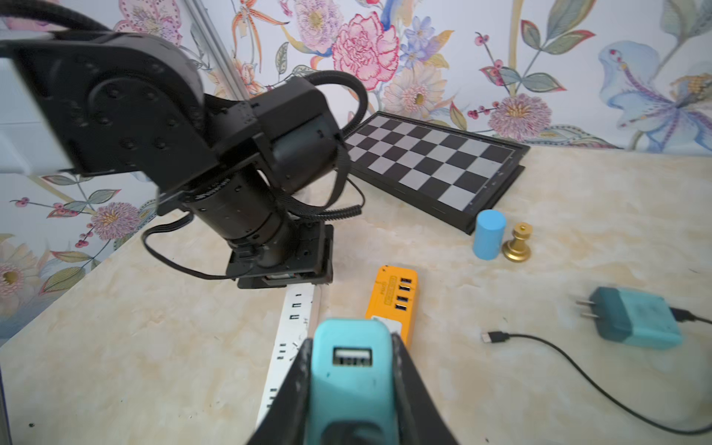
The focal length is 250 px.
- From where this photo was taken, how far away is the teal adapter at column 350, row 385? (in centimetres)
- 7.6 cm
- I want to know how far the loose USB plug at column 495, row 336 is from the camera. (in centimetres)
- 25.8 cm
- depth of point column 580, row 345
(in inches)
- 9.4 in
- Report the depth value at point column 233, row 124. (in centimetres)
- 15.0 cm
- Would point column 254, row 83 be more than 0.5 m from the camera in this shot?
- Yep
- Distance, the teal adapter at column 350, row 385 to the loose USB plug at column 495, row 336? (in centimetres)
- 24.7 cm
